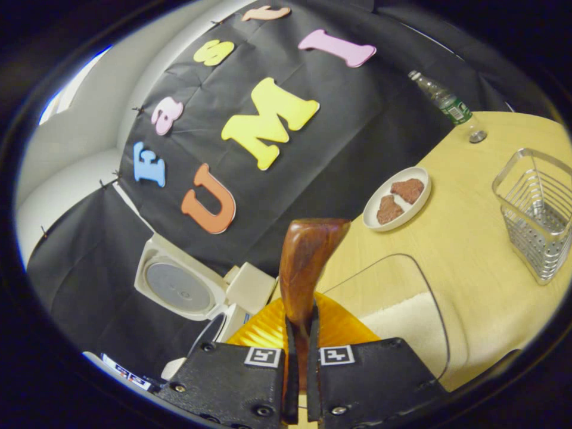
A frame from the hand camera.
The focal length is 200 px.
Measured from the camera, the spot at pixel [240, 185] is 77.0 cm away.
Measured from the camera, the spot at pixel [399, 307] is 19.7 cm away.
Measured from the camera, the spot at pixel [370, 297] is 27.0 cm away.
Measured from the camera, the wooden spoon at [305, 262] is 8.8 cm away.
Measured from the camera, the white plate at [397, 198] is 42.7 cm away.
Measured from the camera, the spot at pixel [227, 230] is 85.1 cm away.
